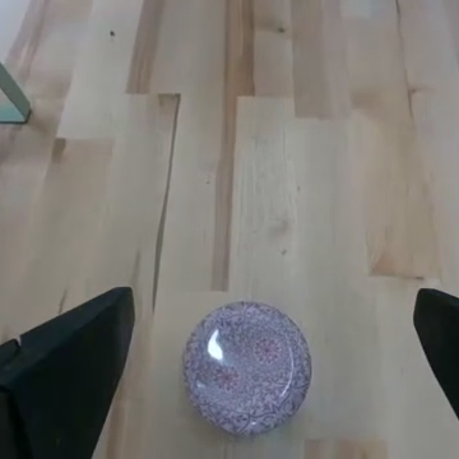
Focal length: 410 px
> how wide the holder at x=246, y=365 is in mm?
Approximately 59 millimetres
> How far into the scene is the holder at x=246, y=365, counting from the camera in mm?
Approximately 194 millimetres
